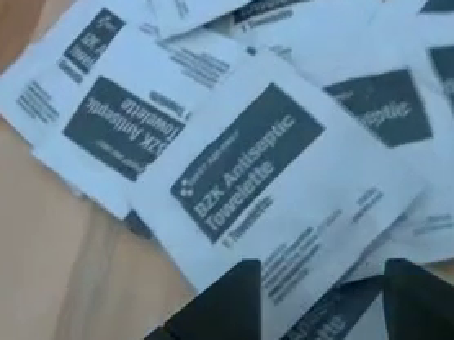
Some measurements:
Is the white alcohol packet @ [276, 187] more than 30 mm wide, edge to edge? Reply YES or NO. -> YES.
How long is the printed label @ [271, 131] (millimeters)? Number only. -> 39
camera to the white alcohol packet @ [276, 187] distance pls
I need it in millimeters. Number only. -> 129
